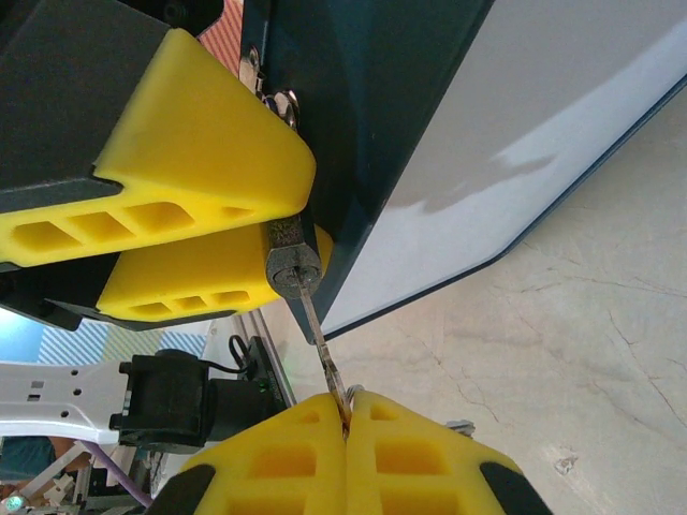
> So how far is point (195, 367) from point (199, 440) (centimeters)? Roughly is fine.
7
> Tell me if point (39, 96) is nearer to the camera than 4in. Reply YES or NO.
YES
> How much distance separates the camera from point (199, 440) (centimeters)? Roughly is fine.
39
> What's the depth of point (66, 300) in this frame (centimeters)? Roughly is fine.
11
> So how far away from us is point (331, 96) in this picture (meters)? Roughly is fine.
0.10
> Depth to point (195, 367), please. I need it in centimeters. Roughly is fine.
41
